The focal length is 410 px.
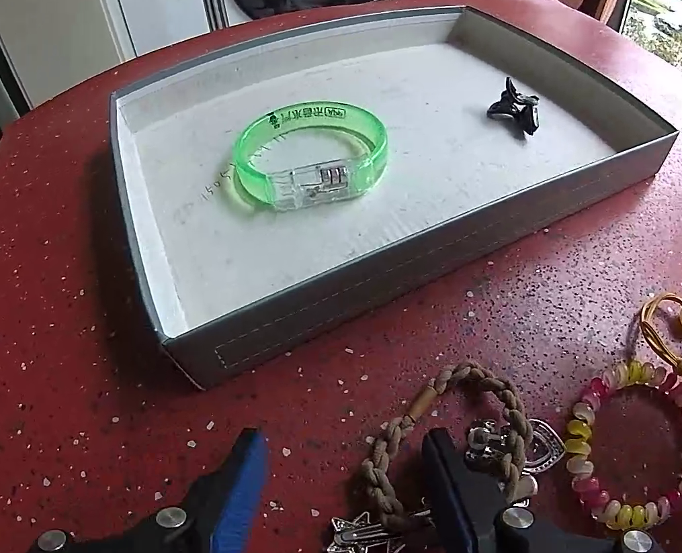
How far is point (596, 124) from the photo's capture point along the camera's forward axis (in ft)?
0.756

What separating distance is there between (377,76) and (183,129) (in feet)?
0.437

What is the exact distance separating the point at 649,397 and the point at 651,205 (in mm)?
126

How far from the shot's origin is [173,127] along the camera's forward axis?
242 millimetres

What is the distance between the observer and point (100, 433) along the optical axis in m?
0.128

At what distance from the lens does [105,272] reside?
6.93 inches

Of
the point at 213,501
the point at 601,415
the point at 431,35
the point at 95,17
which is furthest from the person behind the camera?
the point at 95,17

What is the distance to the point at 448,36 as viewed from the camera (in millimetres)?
308

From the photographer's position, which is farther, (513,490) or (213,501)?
(513,490)

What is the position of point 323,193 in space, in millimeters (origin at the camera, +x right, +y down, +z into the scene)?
(-8, -36, 179)

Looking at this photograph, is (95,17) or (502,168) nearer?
(502,168)

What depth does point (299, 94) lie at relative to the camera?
9.87 inches

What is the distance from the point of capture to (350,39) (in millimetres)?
277

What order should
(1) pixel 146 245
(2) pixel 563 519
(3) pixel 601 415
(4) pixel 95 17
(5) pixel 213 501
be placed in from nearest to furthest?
1. (5) pixel 213 501
2. (2) pixel 563 519
3. (3) pixel 601 415
4. (1) pixel 146 245
5. (4) pixel 95 17

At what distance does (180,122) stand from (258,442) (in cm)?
21.8

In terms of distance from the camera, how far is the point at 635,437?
115mm

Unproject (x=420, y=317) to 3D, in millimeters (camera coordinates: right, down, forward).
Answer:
(29, 15, 150)

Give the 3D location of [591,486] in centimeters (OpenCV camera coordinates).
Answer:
(7.9, 6.3, 9.9)

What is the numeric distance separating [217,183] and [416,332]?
123mm

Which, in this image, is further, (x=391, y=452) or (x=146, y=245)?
(x=146, y=245)

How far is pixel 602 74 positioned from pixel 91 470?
1.161 ft

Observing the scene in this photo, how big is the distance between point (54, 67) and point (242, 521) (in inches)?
41.25

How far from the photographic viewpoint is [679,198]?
0.638 ft
